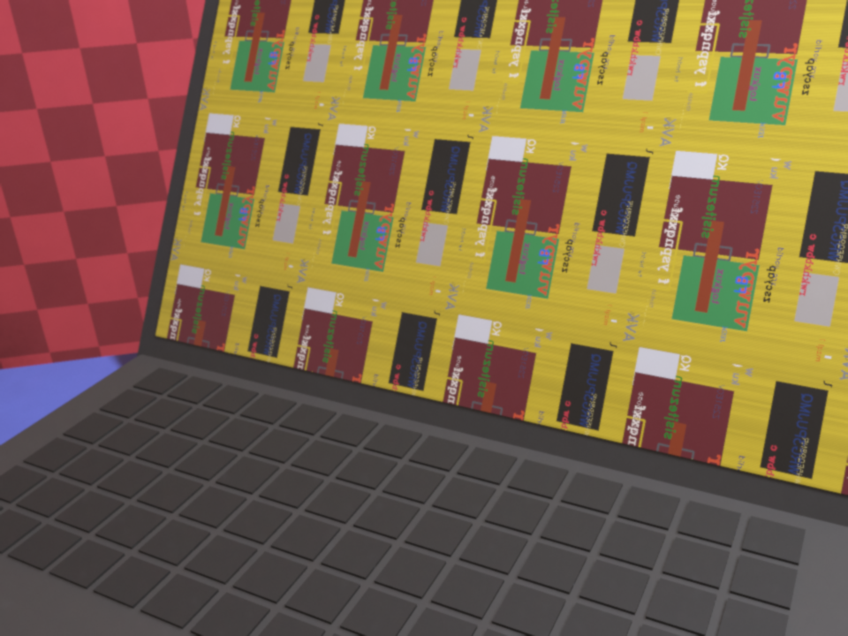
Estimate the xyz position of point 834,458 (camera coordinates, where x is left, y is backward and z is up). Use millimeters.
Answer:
(-128, -272, -44)

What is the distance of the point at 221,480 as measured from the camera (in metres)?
0.308

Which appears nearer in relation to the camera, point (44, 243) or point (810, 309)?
point (810, 309)

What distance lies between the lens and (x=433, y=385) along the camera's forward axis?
333 mm

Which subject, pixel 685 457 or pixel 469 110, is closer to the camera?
pixel 685 457

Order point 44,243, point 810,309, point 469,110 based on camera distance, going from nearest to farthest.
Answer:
point 810,309
point 469,110
point 44,243

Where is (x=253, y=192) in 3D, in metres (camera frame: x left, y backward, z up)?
(0.074, -0.377, 0.054)

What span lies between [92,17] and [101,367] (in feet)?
0.865

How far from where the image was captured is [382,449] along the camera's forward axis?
318 mm

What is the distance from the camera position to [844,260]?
27.6 centimetres

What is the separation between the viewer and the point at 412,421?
33.5 cm

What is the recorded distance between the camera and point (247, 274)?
37.4 cm

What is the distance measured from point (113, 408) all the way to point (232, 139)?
4.97 inches

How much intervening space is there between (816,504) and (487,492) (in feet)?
0.340

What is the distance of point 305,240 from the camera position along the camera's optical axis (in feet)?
1.191

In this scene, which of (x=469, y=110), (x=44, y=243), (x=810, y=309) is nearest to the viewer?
(x=810, y=309)

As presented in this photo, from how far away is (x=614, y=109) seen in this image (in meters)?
0.312

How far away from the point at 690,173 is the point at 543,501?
122 mm

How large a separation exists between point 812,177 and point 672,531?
0.400 ft

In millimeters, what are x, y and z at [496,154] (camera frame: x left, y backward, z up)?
(-28, -330, 62)

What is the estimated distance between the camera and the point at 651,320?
0.300 meters

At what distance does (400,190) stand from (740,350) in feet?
0.465

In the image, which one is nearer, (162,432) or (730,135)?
(730,135)
